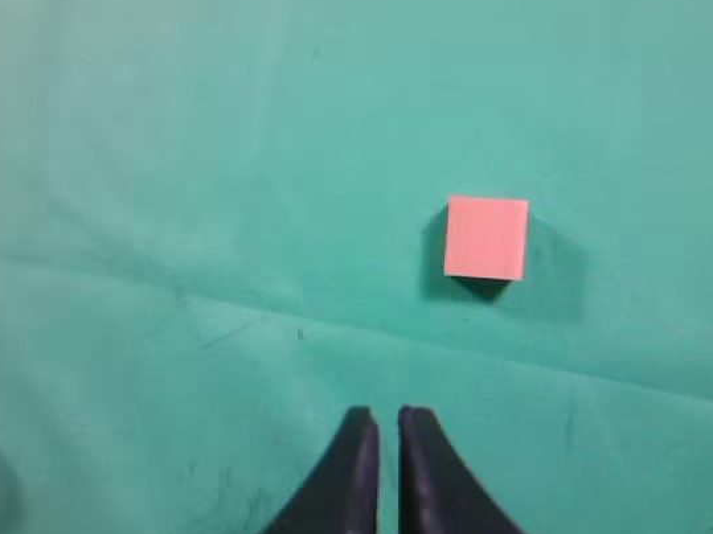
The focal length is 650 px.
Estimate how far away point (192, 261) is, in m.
0.300
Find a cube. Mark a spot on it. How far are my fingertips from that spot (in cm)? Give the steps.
Where the fingertips would meet: at (384, 409), depth ≈ 12.1 cm
Cube: at (486, 228), depth ≈ 25.9 cm
Forward = object depth - fingertip depth = 25.9 - 12.1 = 13.8 cm
Right of the fingertips ≈ 3.9 cm
Down from the fingertips ≈ -4.4 cm
Distance = √(forward² + right² + down²) = √(13.8² + 3.9² + (-4.4)²) = 15.0 cm
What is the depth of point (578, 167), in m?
0.283
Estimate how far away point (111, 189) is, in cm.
30.3
